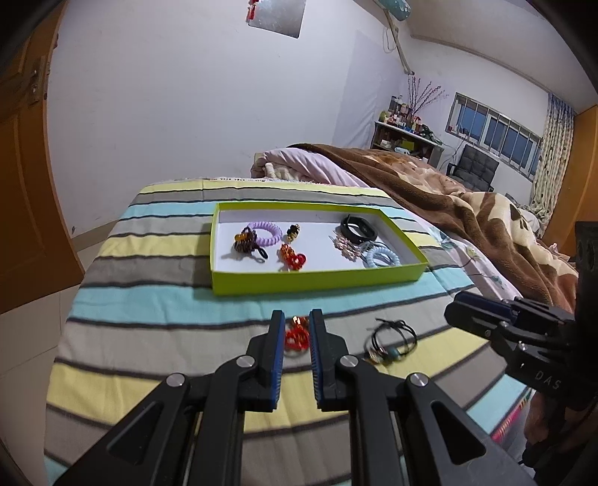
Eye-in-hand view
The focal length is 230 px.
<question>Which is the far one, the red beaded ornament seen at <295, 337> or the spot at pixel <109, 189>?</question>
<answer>The spot at pixel <109, 189> is further away.</answer>
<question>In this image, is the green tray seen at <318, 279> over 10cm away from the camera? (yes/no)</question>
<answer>Yes</answer>
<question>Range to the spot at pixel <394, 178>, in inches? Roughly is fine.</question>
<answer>Approximately 29in.</answer>
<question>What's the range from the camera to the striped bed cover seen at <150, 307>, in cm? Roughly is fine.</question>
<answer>About 19cm from the camera.</answer>
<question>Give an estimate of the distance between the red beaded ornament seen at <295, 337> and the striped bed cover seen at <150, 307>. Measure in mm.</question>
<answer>About 147mm, straight-line.</answer>
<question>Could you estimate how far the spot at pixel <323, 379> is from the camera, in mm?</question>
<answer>It's 72mm away.</answer>
